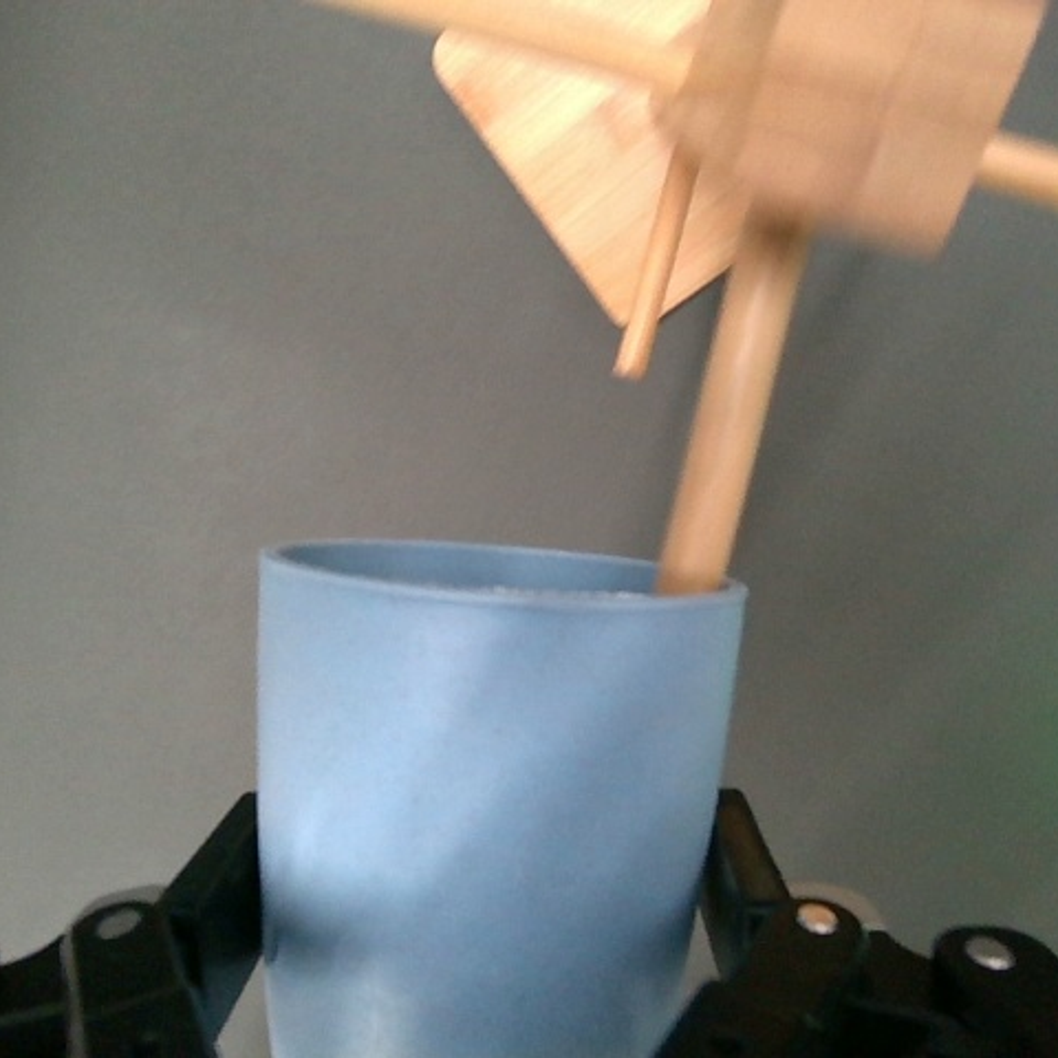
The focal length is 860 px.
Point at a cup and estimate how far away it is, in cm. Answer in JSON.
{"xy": [492, 721], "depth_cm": 9.9}
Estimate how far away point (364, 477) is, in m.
0.49
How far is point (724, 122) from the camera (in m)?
0.09
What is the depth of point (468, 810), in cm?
10.1
